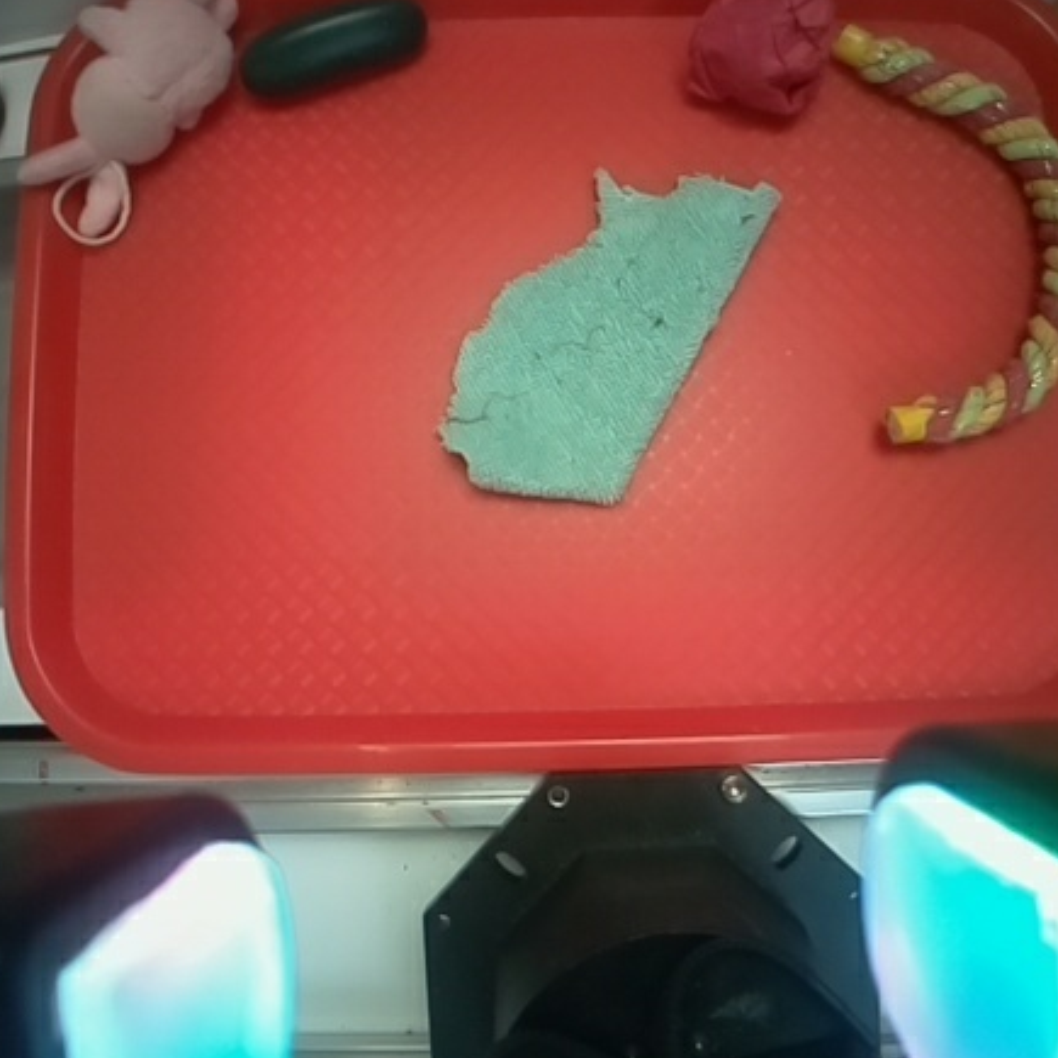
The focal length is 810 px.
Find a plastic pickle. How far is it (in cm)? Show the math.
Pixel: (334, 44)
Edge pixels: (241, 77), (423, 16)
Size in pixels = sqrt((423 - 241)^2 + (77 - 16)^2) = 192 px
Real size: about 7.2 cm
Depth = focal length * real size / size in pixels = 810 * 7.2 / 192 = 30.4 cm
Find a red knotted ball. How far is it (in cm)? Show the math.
Pixel: (757, 44)
Edge pixels: (696, 24), (828, 57)
Size in pixels = sqrt((828 - 696)^2 + (57 - 24)^2) = 136 px
Real size: about 4.9 cm
Depth = focal length * real size / size in pixels = 810 * 4.9 / 136 = 29.2 cm
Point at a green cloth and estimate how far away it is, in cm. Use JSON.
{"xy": [599, 356], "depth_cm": 29.0}
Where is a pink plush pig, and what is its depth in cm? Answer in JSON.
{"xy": [149, 64], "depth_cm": 27.3}
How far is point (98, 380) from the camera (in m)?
0.291
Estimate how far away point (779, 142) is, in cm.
30.2
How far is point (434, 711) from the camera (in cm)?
28.5
